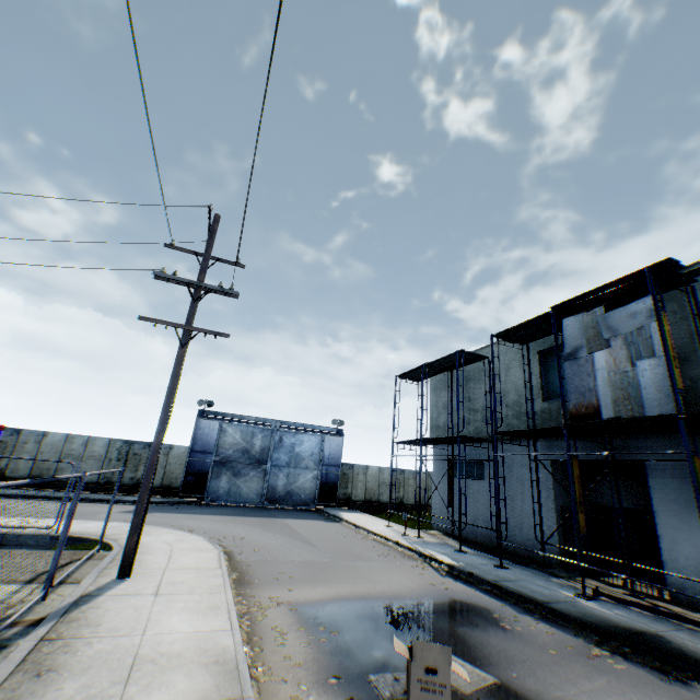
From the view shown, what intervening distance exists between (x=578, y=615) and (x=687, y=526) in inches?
198

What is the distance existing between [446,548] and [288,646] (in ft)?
36.1

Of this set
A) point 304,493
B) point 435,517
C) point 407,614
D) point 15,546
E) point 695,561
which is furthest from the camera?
point 304,493

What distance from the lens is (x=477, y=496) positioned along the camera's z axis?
712 inches

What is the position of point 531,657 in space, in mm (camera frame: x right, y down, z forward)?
(3295, 5605, 6371)

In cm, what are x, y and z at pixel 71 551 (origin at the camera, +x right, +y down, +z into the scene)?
(-748, 542, 941)

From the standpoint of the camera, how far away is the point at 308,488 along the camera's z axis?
2734 centimetres

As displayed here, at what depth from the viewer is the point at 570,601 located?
9.29 meters

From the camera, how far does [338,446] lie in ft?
95.2

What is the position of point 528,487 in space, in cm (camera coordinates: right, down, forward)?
(786, 604, 1539)

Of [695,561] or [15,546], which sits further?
[15,546]

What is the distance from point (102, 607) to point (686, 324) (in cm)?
1679

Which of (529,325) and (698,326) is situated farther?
(529,325)

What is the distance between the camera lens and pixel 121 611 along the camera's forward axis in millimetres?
6172

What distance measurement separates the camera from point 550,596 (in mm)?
9508

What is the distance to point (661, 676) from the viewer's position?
20.2ft

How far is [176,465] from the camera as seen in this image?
2448 cm

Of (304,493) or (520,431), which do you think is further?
(304,493)

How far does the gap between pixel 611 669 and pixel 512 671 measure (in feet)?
6.54

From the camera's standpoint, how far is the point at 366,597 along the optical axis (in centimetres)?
867

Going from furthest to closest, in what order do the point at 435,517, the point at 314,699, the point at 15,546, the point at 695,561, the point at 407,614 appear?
1. the point at 435,517
2. the point at 15,546
3. the point at 695,561
4. the point at 407,614
5. the point at 314,699

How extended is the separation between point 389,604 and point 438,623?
4.28 ft

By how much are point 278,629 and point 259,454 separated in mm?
21133
